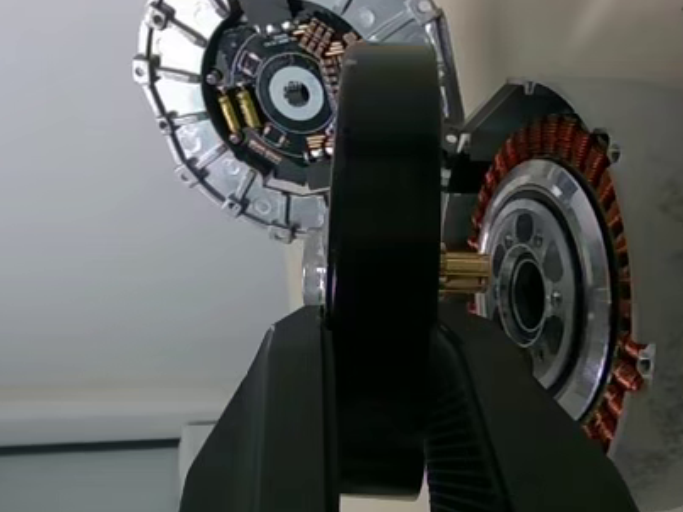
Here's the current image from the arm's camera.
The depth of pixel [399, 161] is 0.089 m.
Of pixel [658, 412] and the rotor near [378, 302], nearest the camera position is the rotor near [378, 302].
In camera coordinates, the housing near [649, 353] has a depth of 0.112 m.
